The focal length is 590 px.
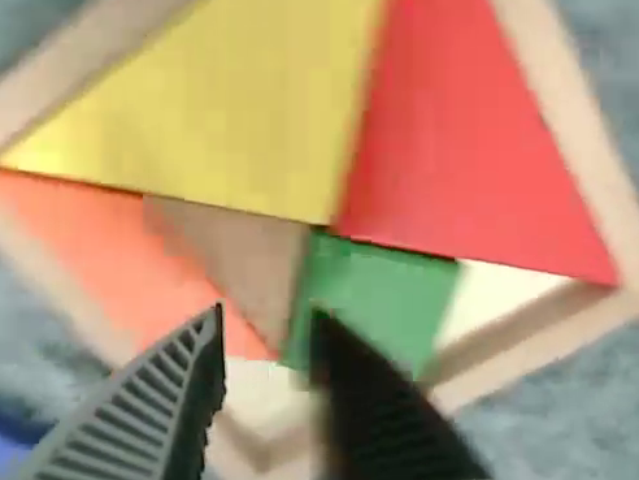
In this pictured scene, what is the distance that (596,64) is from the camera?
12.6 cm

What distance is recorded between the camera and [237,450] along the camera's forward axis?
0.500 feet

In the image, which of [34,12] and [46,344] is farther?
[46,344]

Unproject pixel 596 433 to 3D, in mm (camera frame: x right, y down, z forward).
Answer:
(78, 54, 168)

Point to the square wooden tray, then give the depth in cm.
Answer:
(600, 172), 12.7 cm

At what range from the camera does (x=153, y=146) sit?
0.385 feet

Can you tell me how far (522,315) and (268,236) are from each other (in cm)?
6.8

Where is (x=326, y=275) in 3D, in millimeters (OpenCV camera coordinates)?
(2, 8, 132)

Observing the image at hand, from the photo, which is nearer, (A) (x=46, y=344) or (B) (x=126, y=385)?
(B) (x=126, y=385)

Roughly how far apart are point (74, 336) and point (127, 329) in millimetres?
19

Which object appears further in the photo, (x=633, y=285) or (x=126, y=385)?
(x=633, y=285)

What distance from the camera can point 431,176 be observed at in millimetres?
124

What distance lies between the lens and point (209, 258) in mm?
128

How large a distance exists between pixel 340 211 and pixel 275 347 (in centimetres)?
3.7

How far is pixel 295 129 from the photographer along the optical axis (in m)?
0.12

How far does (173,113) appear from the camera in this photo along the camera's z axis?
11.5 cm

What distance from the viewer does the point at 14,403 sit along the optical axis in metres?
0.15
